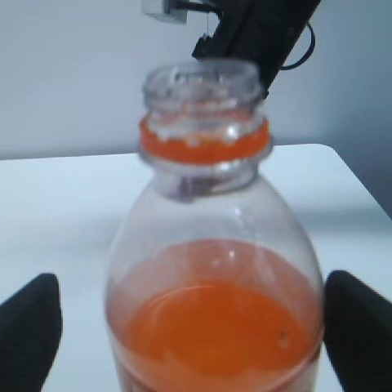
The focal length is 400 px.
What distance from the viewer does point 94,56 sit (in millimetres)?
610

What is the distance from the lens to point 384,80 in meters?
0.630

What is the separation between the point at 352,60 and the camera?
0.614 meters

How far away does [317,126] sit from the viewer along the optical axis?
66.6cm

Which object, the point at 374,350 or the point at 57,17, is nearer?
the point at 374,350

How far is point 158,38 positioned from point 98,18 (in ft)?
0.300

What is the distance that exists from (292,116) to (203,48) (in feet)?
1.050

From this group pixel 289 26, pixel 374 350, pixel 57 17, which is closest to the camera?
pixel 374 350

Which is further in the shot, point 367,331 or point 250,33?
point 250,33

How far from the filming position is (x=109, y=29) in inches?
23.36

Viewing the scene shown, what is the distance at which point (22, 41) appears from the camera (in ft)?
1.959

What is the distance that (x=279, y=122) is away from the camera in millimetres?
660

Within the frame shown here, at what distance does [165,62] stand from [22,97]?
0.779 feet

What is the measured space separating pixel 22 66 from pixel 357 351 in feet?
2.128

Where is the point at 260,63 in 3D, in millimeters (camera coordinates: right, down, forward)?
(60, -121, 368)

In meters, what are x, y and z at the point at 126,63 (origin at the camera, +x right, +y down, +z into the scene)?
(-0.109, -0.205, 0.617)

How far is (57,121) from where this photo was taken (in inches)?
25.89
